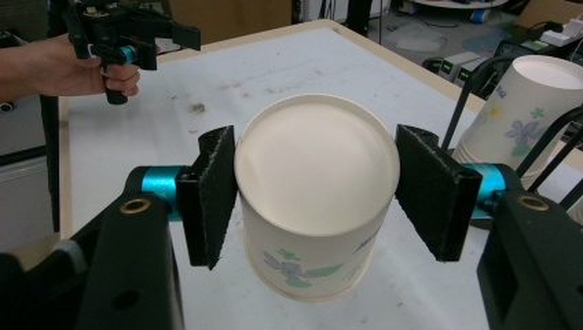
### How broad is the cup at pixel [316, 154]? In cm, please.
The cup at pixel [316, 154]: about 4.6 cm.

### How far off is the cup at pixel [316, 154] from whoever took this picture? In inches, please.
Looks like 3.8 in.

